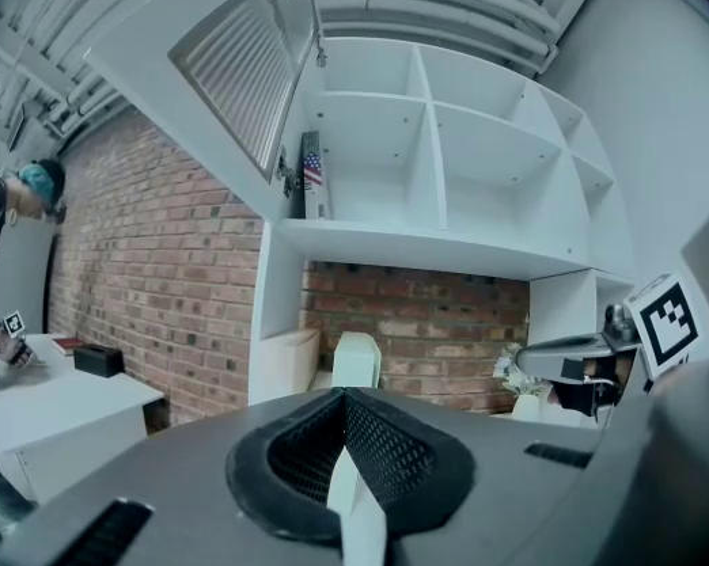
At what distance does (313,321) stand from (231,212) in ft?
1.589

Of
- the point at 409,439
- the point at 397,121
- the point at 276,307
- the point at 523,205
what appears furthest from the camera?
the point at 523,205

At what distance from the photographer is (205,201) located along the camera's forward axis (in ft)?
2.113

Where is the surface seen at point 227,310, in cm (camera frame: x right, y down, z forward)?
(-41.8, 9.0, 60.5)

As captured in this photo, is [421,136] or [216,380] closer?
[421,136]

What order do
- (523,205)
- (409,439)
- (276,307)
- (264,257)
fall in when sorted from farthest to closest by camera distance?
(523,205)
(276,307)
(264,257)
(409,439)

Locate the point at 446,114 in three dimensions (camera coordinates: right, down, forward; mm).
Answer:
(214, -385, 374)

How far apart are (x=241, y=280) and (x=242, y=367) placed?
0.287 m

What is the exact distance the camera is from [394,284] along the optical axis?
617 mm

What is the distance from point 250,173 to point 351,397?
267 millimetres

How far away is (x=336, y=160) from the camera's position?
0.573 m

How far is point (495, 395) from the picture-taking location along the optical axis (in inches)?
22.82

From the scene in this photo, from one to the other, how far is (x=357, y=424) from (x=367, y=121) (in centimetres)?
56.8

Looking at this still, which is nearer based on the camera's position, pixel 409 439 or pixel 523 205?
pixel 409 439

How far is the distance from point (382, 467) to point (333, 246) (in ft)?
1.262

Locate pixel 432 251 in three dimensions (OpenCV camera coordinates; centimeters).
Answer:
(15.6, -6.3, 39.7)

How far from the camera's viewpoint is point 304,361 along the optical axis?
13.05 inches

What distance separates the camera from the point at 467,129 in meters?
0.404

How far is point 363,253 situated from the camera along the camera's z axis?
45.5 centimetres

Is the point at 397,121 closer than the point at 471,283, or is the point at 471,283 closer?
the point at 397,121

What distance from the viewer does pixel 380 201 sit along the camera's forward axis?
57.7 centimetres

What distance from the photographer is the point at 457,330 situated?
605mm

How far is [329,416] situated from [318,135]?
51.7cm
